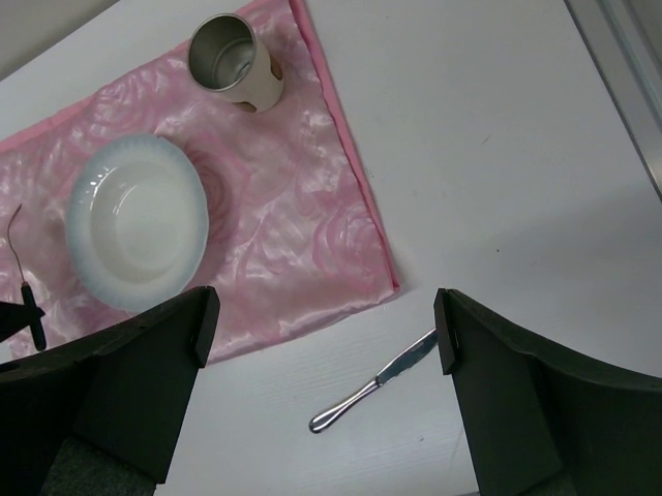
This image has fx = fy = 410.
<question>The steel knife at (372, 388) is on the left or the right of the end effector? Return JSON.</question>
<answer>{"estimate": "right"}</answer>
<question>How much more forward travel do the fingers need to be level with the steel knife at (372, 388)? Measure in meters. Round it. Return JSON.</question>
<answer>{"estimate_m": 0.08}</answer>
